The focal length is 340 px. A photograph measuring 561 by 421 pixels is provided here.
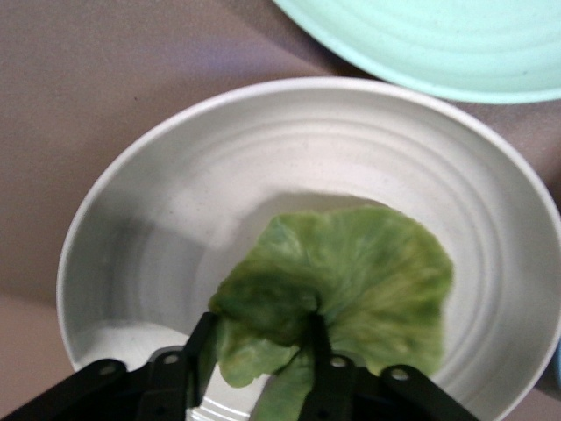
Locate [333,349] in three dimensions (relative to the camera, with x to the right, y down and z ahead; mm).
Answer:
(21, 57, 143)

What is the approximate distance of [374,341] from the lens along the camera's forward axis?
5.55 inches

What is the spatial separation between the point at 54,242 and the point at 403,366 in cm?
14.7

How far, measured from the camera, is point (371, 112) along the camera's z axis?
0.112 metres

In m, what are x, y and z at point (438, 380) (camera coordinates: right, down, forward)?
(0.078, 0.083, 0.169)

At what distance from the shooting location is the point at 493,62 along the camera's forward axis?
0.354 feet

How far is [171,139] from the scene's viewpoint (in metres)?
0.106

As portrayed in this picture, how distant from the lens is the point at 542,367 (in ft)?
0.468

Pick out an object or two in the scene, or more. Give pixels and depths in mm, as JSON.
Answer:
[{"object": "lettuce", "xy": [369, 281], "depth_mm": 138}, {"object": "beige plate", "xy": [166, 218], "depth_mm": 135}]

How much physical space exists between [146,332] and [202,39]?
125 mm

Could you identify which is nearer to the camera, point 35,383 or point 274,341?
point 274,341

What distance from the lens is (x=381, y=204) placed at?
0.455 feet

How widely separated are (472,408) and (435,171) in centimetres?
11.9

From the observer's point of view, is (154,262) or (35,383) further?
(35,383)

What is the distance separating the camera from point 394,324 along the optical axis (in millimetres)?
139

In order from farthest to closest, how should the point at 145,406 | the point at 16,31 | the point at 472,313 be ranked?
the point at 472,313
the point at 16,31
the point at 145,406

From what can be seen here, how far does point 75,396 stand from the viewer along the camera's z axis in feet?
0.320

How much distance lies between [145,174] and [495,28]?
0.412 ft
